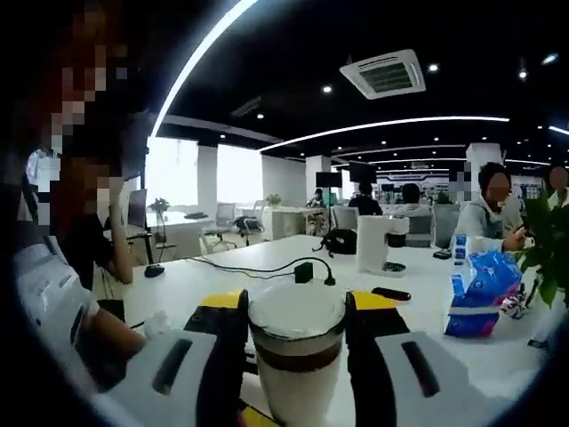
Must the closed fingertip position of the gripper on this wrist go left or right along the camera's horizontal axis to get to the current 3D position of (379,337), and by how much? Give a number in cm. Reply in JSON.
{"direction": "right", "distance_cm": 2.2}

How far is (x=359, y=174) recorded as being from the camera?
302.8cm

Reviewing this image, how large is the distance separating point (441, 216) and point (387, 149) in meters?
4.484

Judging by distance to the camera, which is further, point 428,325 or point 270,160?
point 270,160

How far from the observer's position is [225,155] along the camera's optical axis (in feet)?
16.846

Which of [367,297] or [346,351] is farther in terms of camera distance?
[346,351]

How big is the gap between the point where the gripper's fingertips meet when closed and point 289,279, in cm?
52.1

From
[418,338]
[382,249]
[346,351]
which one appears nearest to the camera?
[418,338]

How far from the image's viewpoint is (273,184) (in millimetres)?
6101

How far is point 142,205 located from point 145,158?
0.284m

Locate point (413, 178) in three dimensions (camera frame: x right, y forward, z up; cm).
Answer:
(388.6, 518.9, 100.5)

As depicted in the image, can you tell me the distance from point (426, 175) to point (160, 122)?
24.442 ft

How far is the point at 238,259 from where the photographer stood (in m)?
0.829

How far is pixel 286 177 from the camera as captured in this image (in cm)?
640.4

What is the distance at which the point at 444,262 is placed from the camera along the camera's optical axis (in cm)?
60.4

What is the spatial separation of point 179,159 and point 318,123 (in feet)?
12.076

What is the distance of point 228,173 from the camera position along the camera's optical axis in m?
5.201

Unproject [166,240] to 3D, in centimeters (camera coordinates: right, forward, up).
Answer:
(-202.6, 243.0, -49.9)

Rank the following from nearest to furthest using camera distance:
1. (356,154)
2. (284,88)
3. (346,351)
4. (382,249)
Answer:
(346,351) → (382,249) → (284,88) → (356,154)

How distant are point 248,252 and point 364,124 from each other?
4206 mm

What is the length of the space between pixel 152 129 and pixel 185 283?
4300 millimetres

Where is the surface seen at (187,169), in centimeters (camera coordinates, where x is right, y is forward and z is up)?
(-279.2, 421.0, 102.8)

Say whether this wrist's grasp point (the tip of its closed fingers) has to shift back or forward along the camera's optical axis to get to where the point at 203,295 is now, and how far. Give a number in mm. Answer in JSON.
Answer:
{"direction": "forward", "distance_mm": 336}

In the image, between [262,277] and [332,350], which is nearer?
[332,350]

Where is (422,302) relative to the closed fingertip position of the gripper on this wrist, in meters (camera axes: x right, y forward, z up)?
(0.336, 0.247, -0.200)

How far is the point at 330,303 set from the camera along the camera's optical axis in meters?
0.091

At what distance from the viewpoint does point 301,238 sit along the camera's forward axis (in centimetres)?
128.8
